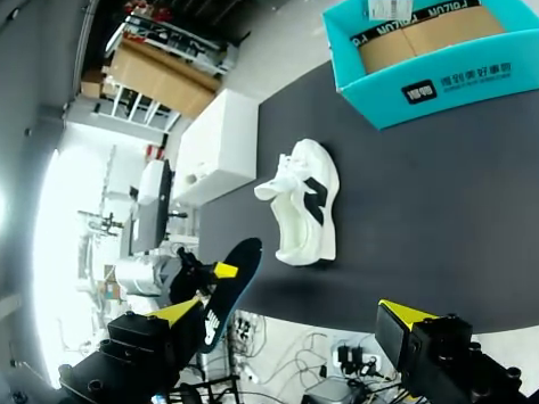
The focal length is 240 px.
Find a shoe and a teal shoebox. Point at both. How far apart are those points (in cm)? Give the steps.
Shoe: at (302, 192), depth ≈ 47.6 cm
Teal shoebox: at (395, 54), depth ≈ 43.3 cm
Gap in the image plane ≈ 40.7 cm
Depth gap = 47.6 - 43.3 = 4.3 cm
Distance = sqrt(gap in the image plane^2 + depth gap^2) = sqrt(40.7^2 + 4.3^2) = 40.9 cm
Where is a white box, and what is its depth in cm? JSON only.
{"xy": [218, 147], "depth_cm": 65.0}
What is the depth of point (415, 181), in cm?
40.2
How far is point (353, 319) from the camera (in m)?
0.450
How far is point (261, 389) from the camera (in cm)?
165.1
